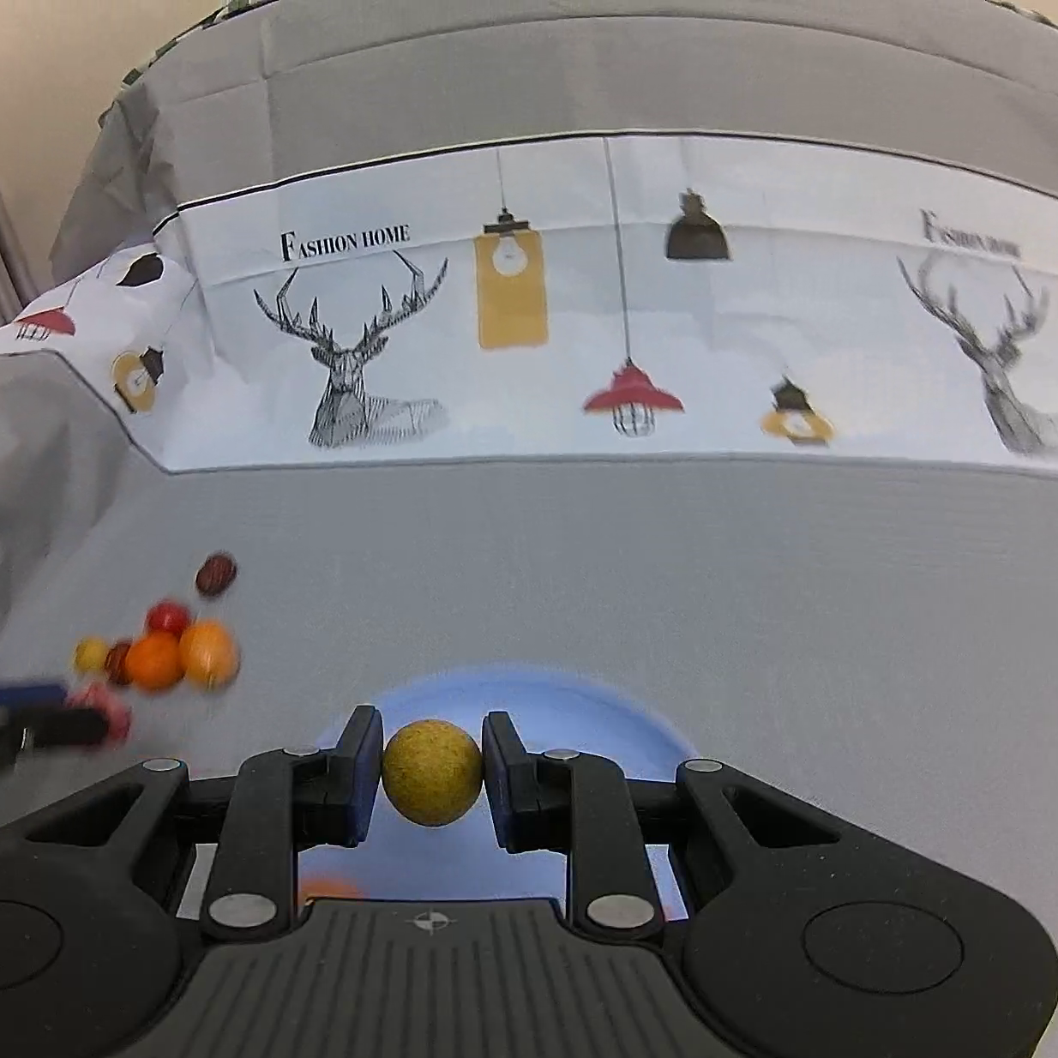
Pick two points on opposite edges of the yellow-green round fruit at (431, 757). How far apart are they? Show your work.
True span ≈ 2.3 cm
Endpoints: (431, 719), (431, 826)
Span in the image = 826 − 719 = 107 px
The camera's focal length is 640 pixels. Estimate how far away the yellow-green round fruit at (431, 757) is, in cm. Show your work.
Depth = focal length × true span ÷ span in the image = 640 × 2.3 ÷ 107 = 13.8 cm
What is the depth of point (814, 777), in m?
0.255
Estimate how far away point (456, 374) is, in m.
0.546
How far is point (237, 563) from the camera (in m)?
0.448
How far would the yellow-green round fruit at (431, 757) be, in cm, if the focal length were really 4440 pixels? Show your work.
Depth = focal length × true span ÷ span in the image = 4440 × 2.3 ÷ 107 = 95.4 cm
